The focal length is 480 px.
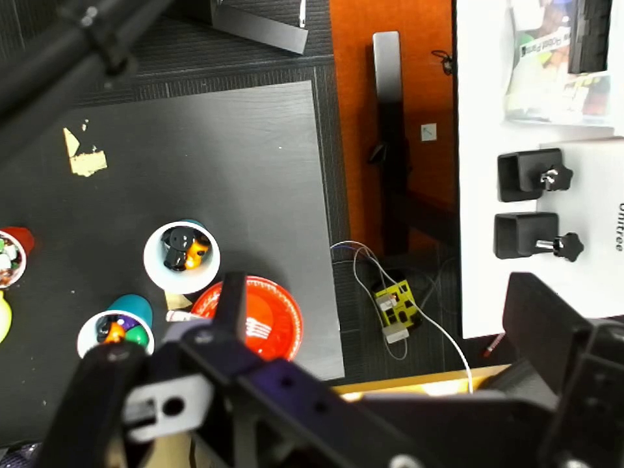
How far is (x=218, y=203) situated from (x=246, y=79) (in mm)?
836

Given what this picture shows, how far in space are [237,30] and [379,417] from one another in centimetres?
143.4

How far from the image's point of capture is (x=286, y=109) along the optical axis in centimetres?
71.8

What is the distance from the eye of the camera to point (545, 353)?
0.462 ft

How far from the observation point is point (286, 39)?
1393 millimetres

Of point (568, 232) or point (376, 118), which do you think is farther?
point (376, 118)

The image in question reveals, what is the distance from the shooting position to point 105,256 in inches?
28.39

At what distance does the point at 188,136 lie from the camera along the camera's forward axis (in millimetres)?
698

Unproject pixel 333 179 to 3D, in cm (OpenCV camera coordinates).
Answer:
(7.1, -18.5, 161.4)

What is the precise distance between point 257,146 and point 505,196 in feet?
1.724

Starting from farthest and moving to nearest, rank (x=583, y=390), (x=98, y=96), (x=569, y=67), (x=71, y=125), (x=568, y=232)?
(x=98, y=96) → (x=568, y=232) → (x=569, y=67) → (x=71, y=125) → (x=583, y=390)

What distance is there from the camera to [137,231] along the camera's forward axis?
721 mm

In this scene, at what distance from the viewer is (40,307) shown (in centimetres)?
72.1

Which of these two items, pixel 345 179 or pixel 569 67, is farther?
pixel 345 179

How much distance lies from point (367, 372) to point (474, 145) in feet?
3.756

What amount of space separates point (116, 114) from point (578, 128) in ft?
2.712

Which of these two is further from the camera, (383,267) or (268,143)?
(383,267)

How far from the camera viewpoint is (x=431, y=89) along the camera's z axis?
158.9cm

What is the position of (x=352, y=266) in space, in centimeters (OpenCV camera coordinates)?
(14.4, 11.5, 172.2)

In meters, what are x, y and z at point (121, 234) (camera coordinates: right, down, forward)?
(-0.293, 0.001, 0.718)

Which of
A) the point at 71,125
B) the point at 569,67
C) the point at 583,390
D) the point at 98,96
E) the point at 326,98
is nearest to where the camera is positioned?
the point at 583,390

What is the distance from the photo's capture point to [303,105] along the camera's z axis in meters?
0.721

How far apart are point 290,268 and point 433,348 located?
4.123 ft
